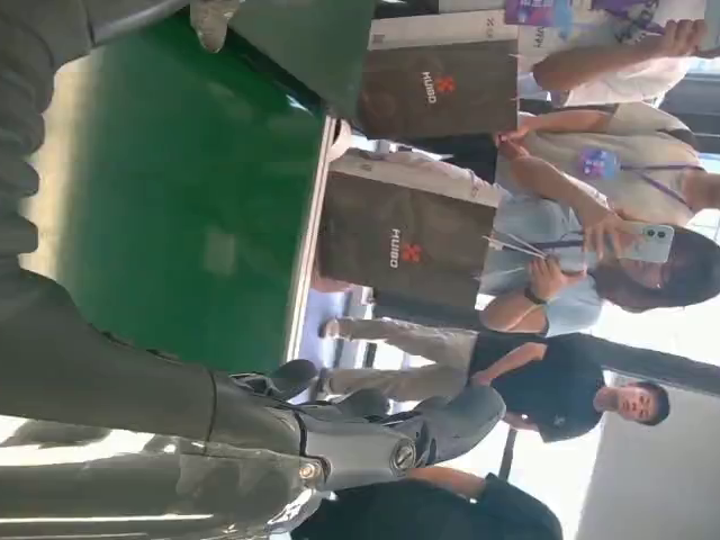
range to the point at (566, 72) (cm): 96.7
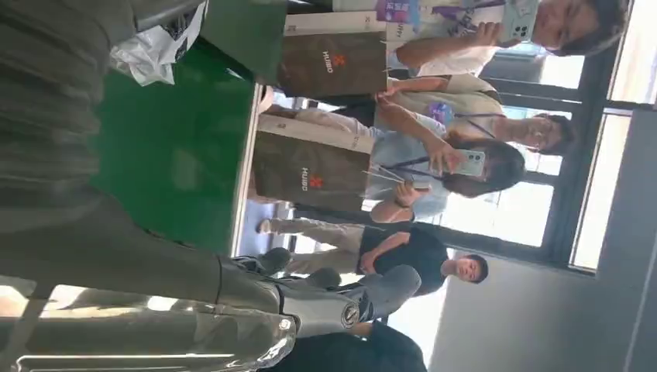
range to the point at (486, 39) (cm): 86.2
